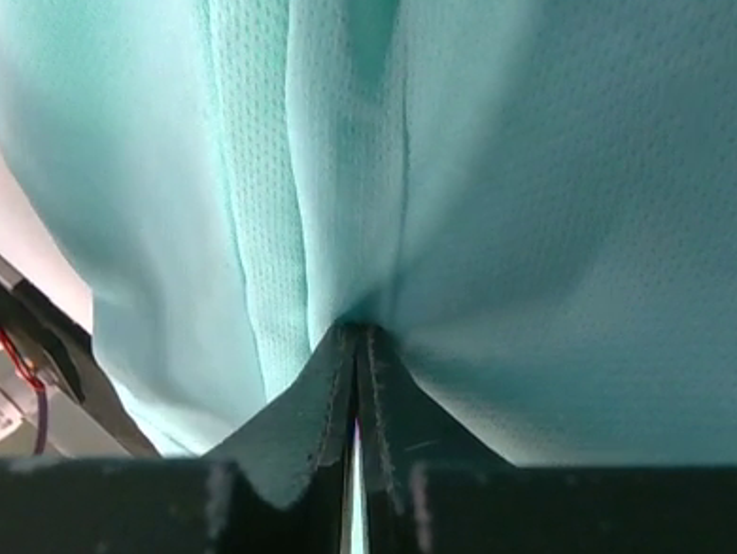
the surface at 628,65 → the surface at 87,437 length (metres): 0.529
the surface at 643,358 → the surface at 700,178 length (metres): 0.031
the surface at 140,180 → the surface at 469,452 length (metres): 0.109
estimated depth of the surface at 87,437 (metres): 0.527
